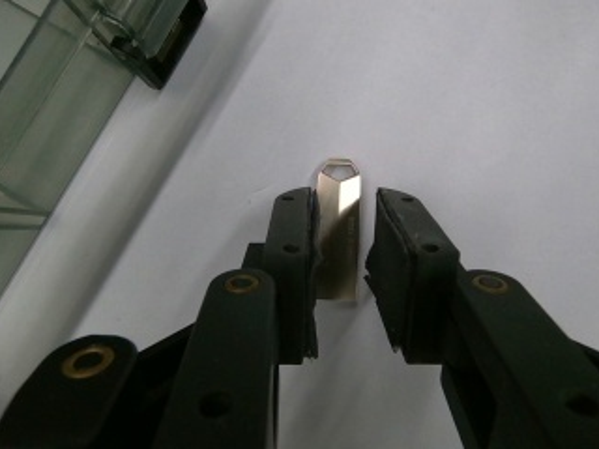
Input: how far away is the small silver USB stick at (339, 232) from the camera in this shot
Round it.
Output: About 10 centimeters
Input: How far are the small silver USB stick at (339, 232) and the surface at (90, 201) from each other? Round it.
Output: About 7 centimeters
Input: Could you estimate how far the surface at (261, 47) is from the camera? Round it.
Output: About 12 centimeters
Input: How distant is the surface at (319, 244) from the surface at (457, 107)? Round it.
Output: About 6 centimeters
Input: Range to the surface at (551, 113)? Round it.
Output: About 12 centimeters
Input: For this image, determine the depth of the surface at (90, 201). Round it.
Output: About 11 centimeters
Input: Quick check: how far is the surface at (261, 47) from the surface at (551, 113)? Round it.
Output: About 9 centimeters
